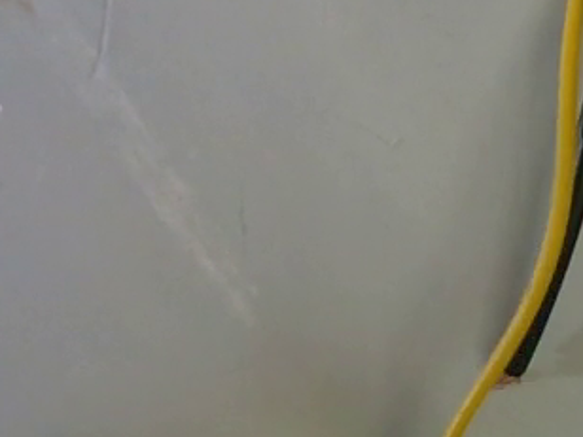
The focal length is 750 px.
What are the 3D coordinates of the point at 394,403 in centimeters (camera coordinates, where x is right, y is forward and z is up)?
(1.3, 9.3, -2.4)

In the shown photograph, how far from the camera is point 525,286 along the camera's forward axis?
0.282 ft

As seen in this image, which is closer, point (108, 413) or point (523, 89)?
point (523, 89)

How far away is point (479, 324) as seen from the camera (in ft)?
0.290

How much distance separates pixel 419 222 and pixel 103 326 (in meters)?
0.043

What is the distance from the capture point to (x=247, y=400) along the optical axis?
0.097 meters

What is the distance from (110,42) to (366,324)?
0.144 ft

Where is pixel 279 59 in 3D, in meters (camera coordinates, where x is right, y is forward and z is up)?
(-0.001, 0.086, 0.017)

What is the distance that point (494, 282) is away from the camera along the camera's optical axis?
87 mm

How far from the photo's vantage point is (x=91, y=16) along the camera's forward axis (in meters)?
0.090

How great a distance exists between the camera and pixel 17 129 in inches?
3.73

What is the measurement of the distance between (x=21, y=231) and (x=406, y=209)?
48 mm

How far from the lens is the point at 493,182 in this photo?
84 millimetres

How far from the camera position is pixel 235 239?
9.2 centimetres

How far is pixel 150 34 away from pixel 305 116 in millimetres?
19

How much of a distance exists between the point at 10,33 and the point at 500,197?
0.194 feet

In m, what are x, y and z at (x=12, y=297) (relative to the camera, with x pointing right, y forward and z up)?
(-0.036, 0.101, -0.011)

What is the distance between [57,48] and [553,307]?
0.065m

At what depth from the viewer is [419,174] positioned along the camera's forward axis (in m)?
0.086
